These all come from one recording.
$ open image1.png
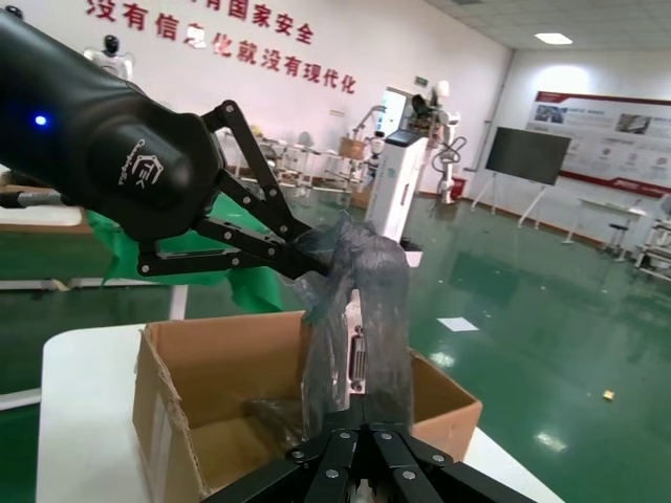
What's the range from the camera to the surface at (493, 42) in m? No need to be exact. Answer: 6.8 m
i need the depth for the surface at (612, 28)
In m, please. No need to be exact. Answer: 5.2 m
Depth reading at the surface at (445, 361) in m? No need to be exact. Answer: 2.3 m
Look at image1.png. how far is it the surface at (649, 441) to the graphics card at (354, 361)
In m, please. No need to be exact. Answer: 2.6 m
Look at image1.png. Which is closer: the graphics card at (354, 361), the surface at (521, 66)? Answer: the graphics card at (354, 361)
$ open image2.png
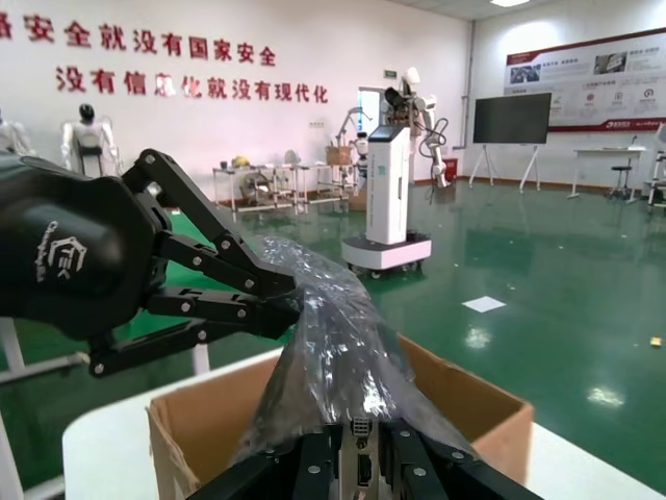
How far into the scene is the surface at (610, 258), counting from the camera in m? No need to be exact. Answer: 3.5 m
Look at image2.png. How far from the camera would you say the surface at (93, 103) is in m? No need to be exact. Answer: 4.6 m
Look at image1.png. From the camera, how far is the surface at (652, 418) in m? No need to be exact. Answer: 2.2 m
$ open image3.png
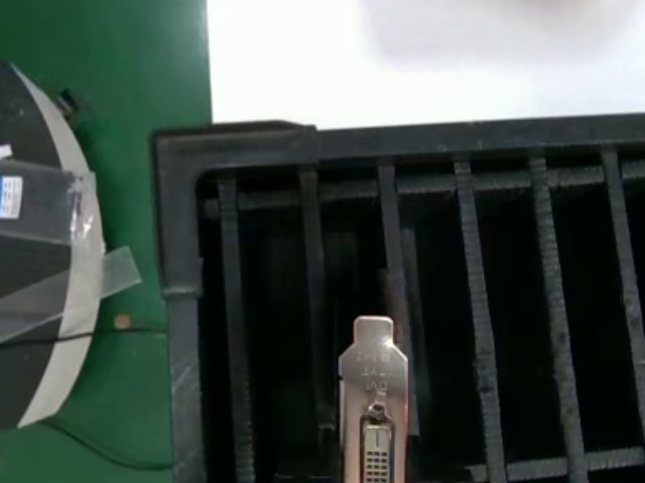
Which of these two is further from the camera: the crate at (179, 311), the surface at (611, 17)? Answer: the surface at (611, 17)
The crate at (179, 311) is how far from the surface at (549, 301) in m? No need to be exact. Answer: 0.2 m
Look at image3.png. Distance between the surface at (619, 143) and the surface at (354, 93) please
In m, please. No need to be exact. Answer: 0.2 m
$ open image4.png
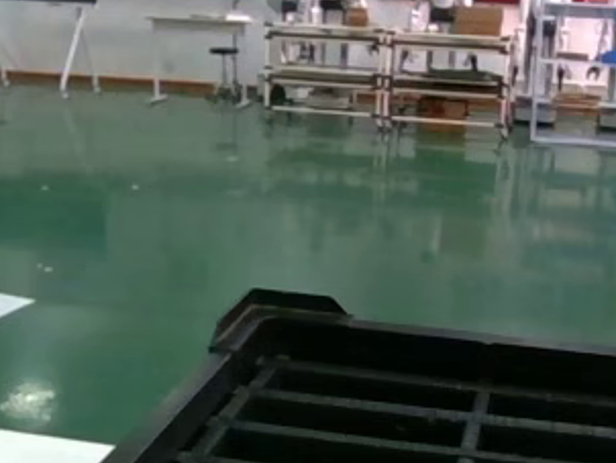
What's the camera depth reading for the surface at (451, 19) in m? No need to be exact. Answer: 5.7 m
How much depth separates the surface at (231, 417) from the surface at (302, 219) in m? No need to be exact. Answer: 3.3 m
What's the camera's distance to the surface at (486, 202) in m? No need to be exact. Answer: 4.1 m
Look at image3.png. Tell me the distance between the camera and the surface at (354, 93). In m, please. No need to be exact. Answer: 0.5 m
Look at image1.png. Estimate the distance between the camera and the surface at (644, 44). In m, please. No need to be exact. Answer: 5.4 m
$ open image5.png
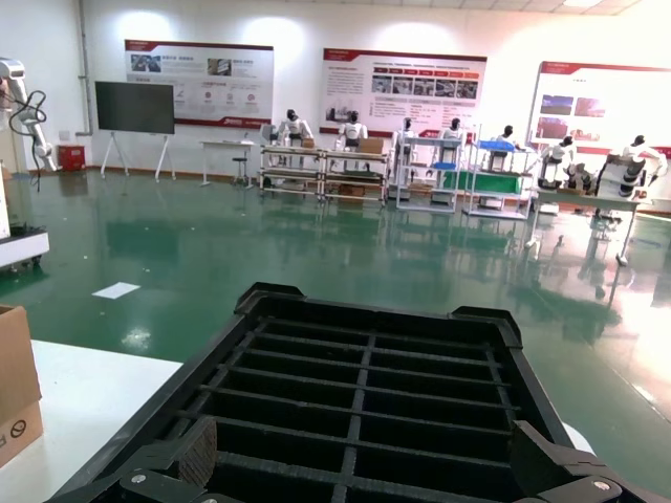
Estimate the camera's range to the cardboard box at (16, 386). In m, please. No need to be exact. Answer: 0.4 m
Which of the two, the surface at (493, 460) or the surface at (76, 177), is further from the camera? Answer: the surface at (76, 177)
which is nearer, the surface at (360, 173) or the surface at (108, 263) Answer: the surface at (108, 263)
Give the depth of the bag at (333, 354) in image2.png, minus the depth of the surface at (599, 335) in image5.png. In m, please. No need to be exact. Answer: -2.4 m
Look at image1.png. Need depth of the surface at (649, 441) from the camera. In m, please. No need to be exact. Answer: 2.0 m
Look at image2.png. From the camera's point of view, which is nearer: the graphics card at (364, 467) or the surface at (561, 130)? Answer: the graphics card at (364, 467)
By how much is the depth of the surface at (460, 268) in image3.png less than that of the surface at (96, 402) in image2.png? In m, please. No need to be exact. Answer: 1.5 m
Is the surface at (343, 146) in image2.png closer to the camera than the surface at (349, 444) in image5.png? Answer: nope
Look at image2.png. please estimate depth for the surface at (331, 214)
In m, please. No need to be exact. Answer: 5.4 m
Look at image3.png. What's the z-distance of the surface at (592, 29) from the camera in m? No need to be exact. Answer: 0.5 m
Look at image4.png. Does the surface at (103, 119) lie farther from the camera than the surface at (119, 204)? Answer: yep
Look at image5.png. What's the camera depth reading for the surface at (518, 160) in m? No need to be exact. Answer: 5.4 m
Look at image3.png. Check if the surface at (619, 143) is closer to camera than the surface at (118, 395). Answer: yep
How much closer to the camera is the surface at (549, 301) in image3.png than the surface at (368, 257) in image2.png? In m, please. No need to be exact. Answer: 2.8 m
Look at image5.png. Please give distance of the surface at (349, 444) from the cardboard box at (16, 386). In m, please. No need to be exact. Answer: 0.4 m
